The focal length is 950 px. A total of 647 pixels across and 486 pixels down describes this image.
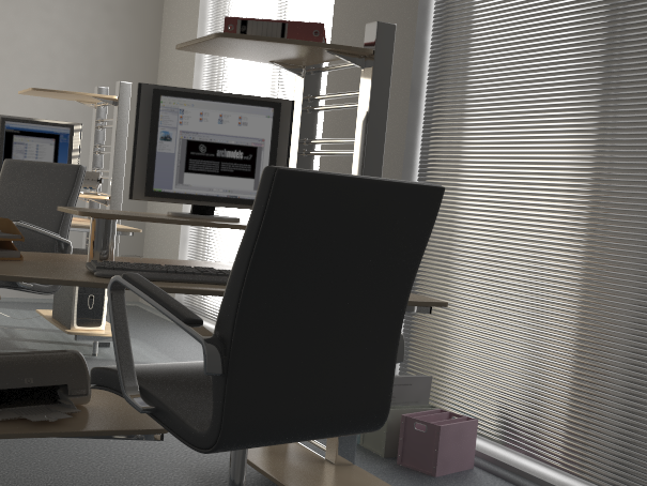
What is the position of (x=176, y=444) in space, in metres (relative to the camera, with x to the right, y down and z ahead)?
(-0.56, 0.78, 3.62)

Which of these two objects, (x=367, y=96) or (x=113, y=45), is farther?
(x=113, y=45)

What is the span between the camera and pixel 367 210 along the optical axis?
1974 mm

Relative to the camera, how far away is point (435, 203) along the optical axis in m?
2.10

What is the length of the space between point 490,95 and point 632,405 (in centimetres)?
141

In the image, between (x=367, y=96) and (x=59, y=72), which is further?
(x=59, y=72)

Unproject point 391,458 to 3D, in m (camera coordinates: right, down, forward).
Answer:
(0.27, 0.85, 3.75)

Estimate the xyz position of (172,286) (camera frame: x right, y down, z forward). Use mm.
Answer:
(-390, 112, 2435)

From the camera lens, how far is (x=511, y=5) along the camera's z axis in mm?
3887

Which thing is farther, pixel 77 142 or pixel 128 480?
pixel 77 142

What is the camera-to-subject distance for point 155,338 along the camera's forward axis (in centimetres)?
603

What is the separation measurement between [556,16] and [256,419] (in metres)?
2.34

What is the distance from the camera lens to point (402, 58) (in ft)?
14.5

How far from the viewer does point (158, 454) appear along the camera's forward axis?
346 cm

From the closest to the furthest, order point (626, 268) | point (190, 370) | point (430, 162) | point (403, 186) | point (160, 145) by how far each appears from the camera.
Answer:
point (403, 186)
point (190, 370)
point (160, 145)
point (626, 268)
point (430, 162)

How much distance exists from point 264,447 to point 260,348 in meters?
1.37

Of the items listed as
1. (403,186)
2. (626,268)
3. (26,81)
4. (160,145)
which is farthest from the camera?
(26,81)

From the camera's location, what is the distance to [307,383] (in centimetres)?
202

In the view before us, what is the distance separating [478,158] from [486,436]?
1.14 m

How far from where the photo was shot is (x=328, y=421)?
81.8 inches

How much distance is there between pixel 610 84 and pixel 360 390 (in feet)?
5.92

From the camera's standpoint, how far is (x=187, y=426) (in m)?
1.97

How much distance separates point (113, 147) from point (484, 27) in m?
2.41
